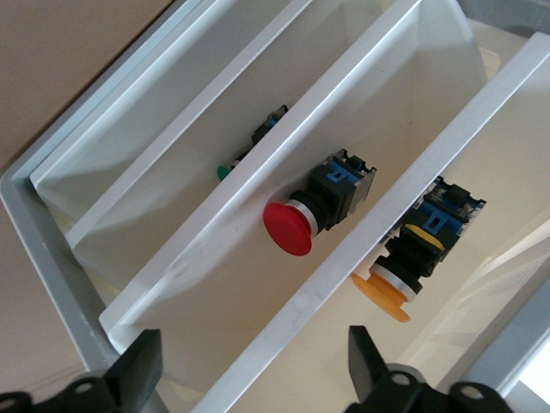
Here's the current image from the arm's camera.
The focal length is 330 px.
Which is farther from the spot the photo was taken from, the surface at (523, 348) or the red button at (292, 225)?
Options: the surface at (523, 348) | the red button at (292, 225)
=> the red button at (292, 225)
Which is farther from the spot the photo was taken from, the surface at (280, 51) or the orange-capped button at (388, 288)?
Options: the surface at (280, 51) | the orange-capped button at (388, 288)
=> the surface at (280, 51)
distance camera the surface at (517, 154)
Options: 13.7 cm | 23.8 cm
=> 23.8 cm
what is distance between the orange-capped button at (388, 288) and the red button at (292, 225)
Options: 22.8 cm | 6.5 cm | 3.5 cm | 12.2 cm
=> 6.5 cm
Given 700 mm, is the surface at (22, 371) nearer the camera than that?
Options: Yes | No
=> Yes
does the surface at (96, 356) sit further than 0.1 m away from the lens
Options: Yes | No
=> Yes
